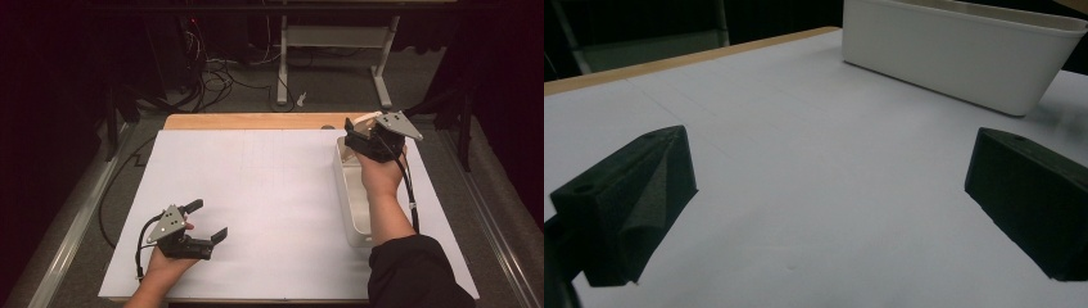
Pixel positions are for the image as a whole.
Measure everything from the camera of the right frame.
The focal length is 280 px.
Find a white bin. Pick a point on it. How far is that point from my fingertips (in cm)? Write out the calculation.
Where the fingertips would meet: pixel (828, 141), depth ~ 10.8 cm
White bin: pixel (960, 58), depth ~ 32.0 cm
Forward = object depth - fingertip depth = 32.0 - 10.8 = 21.2 cm
Right of the fingertips ~ 16.2 cm
Down from the fingertips ~ -10.6 cm
Total distance = sqrt(forward**2 + right**2 + down**2) = sqrt(21.2**2 + 16.2**2 + (-10.6)**2) = 28.7 cm
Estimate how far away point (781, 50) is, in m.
0.481
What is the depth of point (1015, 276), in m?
0.160
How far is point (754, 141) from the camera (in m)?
0.253
